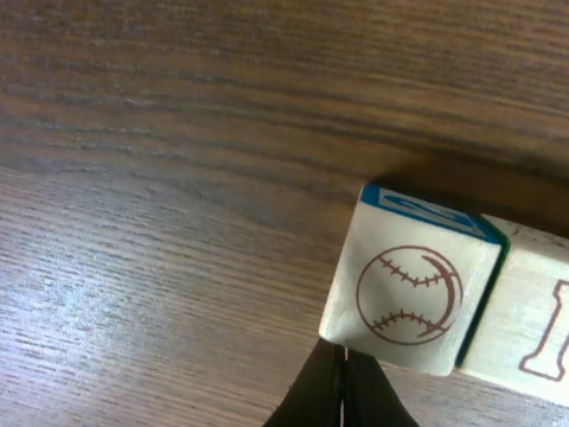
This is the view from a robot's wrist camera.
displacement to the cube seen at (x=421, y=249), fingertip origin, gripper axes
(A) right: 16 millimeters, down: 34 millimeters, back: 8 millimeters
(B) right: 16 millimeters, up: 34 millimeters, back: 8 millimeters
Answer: B
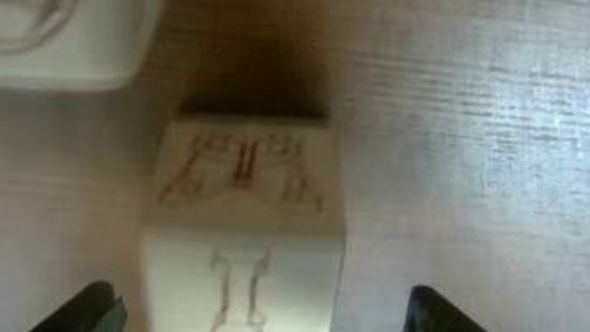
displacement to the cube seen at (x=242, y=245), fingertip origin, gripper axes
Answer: Left: 2 millimeters, up: 19 millimeters, back: 6 millimeters.
